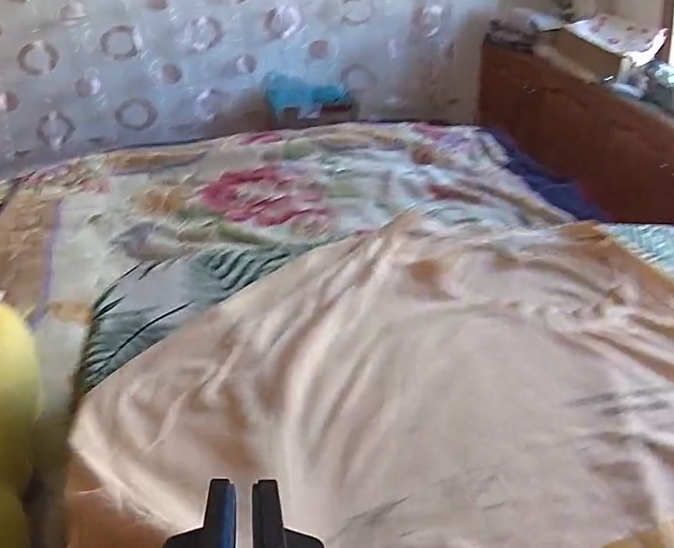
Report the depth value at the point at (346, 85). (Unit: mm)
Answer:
1981 millimetres.
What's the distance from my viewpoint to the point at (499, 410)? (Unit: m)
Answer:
0.263 metres.
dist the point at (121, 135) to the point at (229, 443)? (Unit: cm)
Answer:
185.8 centimetres.
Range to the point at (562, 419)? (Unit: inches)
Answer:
10.3 inches.
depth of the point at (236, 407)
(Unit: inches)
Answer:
9.9 inches.
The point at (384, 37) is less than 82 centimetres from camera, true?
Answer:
Nope.
